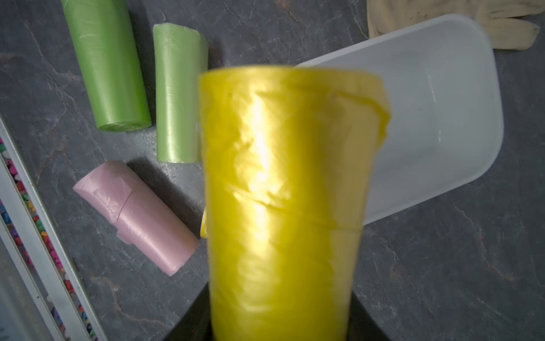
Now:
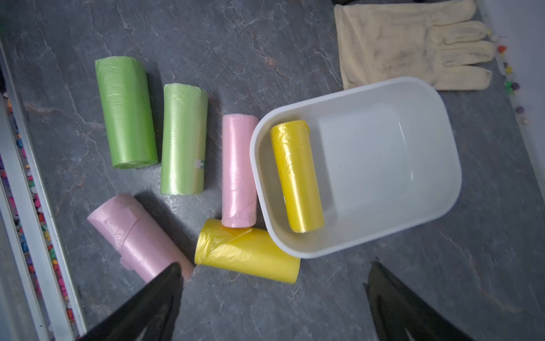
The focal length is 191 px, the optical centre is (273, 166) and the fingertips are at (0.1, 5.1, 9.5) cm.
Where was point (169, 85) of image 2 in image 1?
[159, 25]
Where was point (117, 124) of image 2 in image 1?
[98, 75]
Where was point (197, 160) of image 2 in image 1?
[198, 123]
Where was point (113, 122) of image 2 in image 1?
[92, 72]
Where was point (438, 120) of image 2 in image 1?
[482, 71]
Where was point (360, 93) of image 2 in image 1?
[391, 40]
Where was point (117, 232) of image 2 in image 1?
[110, 204]
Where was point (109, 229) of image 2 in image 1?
[101, 200]
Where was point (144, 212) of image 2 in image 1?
[139, 182]
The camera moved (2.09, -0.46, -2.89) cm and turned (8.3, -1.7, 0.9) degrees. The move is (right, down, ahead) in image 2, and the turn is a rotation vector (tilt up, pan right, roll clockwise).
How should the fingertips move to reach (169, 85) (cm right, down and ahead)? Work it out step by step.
Same point in image 1: (159, 25)
Lens distortion: small, but non-square pixels can throw off triangulation
Estimated depth ≈ 23.1 cm
Right of the camera ≈ -12.6 cm
Down from the camera ≈ -9.2 cm
From the fingertips = (right, down, depth) - fingertips = (-12.6, -9.2, 23.1) - (0.1, 5.1, 9.5) = (-12.7, -14.3, 13.6) cm
Between the fingers? no
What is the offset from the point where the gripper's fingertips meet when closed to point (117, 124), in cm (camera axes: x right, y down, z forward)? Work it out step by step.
Same point in image 1: (98, 75)
Lens distortion: small, but non-square pixels can throw off triangulation
Estimated depth ≈ 22.2 cm
Right of the camera ≈ -18.1 cm
Down from the camera ≈ -4.5 cm
From the fingertips = (right, down, depth) - fingertips = (-18.1, -4.5, 22.2) - (0.1, 5.1, 9.5) = (-18.2, -9.6, 12.7) cm
Between the fingers? no
